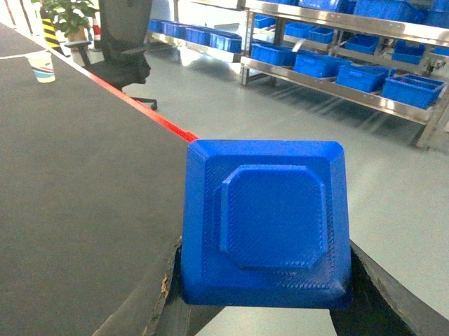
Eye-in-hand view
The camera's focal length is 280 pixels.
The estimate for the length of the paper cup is 10.0 centimeters.
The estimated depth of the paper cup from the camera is 96.6 centimeters.
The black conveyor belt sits 56.7 centimeters from the camera.
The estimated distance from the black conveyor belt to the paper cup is 64.9 centimeters.
